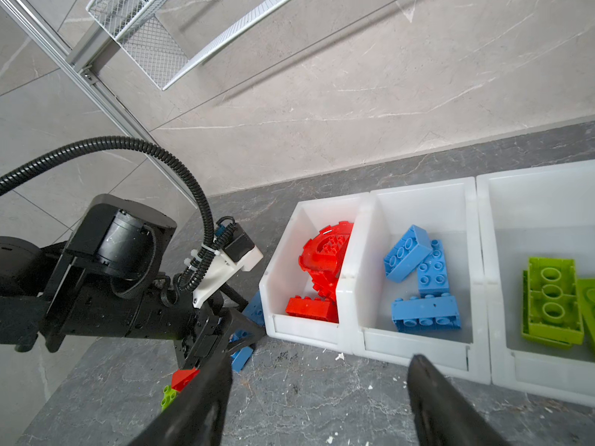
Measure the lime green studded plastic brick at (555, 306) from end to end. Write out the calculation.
Actual span ~ 6.7 cm
Endpoints: (555, 340), (556, 259)
Span in the image = sqrt((556 - 555)**2 + (340 - 259)**2) = 81 px
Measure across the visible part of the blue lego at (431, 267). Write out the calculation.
Actual span ~ 3.0 cm
Endpoints: (417, 270), (445, 266)
Span in the image = sqrt((445 - 417)**2 + (270 - 266)**2) = 28 px
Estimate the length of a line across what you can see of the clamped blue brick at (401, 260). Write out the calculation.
Actual span ~ 6.7 cm
Endpoints: (387, 277), (427, 232)
Span in the image = sqrt((427 - 387)**2 + (277 - 232)**2) = 60 px
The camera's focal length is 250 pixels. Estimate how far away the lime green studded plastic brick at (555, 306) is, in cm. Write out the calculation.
Depth = focal length * actual span / span in the image = 250 * 6.7 / 81 = 20.7 cm
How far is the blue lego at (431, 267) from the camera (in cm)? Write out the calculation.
Depth = focal length * actual span / span in the image = 250 * 3.0 / 28 = 26.8 cm
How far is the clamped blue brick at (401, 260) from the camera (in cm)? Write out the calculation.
Depth = focal length * actual span / span in the image = 250 * 6.7 / 60 = 27.9 cm
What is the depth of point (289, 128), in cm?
57.0
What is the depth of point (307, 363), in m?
0.308
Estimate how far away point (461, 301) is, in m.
0.269
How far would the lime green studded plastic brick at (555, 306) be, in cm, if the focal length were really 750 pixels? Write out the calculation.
Depth = focal length * actual span / span in the image = 750 * 6.7 / 81 = 62.0 cm
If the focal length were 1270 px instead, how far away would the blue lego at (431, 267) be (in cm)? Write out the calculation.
Depth = focal length * actual span / span in the image = 1270 * 3.0 / 28 = 136.1 cm
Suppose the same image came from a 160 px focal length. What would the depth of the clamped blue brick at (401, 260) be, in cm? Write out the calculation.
Depth = focal length * actual span / span in the image = 160 * 6.7 / 60 = 17.9 cm
